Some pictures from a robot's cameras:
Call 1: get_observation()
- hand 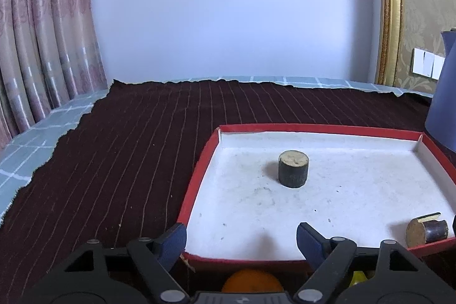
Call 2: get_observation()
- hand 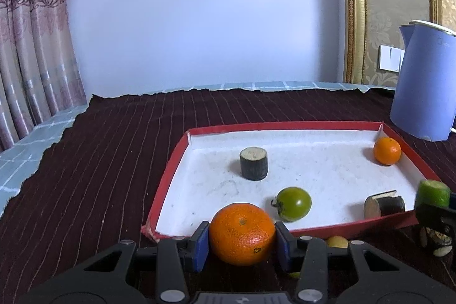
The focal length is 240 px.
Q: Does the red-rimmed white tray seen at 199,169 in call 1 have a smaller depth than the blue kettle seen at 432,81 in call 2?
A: yes
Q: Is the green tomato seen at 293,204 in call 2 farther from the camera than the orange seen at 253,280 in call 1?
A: yes
